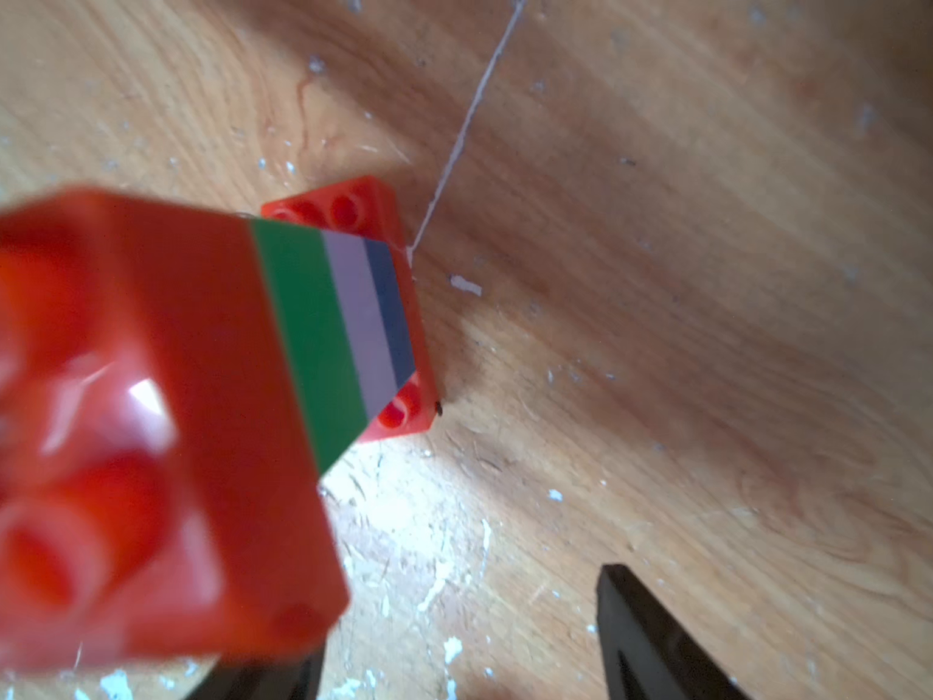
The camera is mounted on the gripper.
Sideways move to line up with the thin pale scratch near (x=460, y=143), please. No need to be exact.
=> left 2mm
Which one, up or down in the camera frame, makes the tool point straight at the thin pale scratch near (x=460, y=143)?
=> up
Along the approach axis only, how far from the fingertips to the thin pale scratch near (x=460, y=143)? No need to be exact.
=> 68mm
